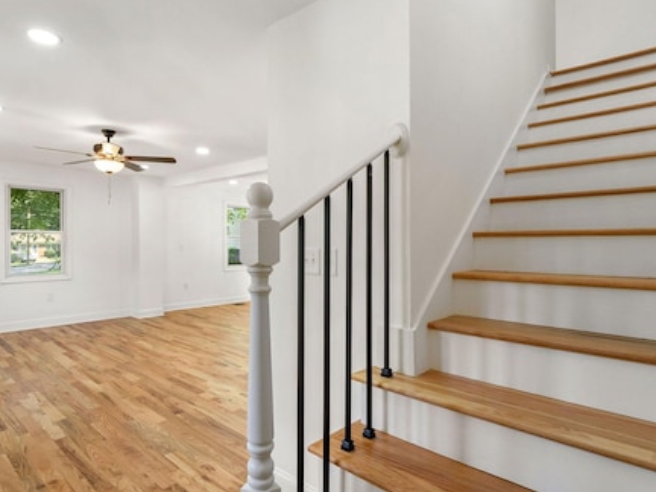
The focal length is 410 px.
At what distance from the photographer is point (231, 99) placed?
3.39 m

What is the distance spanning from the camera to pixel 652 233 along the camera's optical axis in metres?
1.66

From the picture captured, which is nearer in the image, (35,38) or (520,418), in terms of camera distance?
(520,418)

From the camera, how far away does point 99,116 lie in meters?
3.74

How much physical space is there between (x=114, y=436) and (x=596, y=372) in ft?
9.08

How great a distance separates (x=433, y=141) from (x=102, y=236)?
21.3 ft

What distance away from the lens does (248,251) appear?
43.0 inches

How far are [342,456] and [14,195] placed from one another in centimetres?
668

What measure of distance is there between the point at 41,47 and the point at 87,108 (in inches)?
46.8

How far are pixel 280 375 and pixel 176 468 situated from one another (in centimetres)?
92

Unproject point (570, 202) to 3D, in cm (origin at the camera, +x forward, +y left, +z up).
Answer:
(207, -115, 21)

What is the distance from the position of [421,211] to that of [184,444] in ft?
6.94

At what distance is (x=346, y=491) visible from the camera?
1.30 metres

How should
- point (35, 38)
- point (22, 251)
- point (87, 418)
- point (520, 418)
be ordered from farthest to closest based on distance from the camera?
point (22, 251) → point (87, 418) → point (35, 38) → point (520, 418)

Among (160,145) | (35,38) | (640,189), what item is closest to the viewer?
(640,189)

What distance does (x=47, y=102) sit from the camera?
332 cm

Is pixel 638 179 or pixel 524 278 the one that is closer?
pixel 524 278

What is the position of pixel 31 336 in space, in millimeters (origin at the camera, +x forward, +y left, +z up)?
(5444, 4110, -1249)

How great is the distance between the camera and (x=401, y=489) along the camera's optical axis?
116 centimetres

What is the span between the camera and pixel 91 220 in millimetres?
6586

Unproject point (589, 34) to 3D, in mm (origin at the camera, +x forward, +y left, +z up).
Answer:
(4892, -2915, 2371)

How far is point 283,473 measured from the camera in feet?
6.79

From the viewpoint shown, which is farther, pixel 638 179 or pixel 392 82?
pixel 638 179
